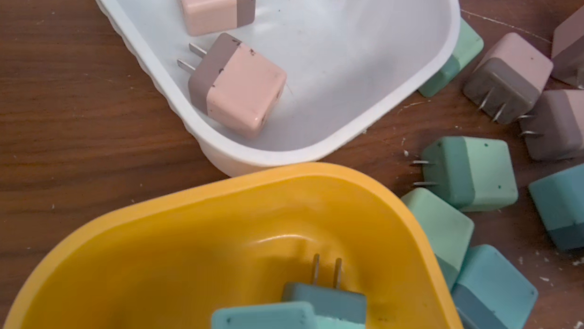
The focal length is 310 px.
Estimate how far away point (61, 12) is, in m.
0.209
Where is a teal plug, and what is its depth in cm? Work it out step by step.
Position in the image: (467, 165)
Endpoints: (466, 137), (466, 211)
Size in pixels = 211 − 137 = 74 px
Real size ≈ 4.4 cm
Depth = focal length × real size ÷ size in pixels = 310 × 4.4 ÷ 74 = 18.4 cm
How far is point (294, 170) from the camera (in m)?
0.133
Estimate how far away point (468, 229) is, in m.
0.184
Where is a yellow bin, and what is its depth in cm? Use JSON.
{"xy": [117, 302], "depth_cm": 15.9}
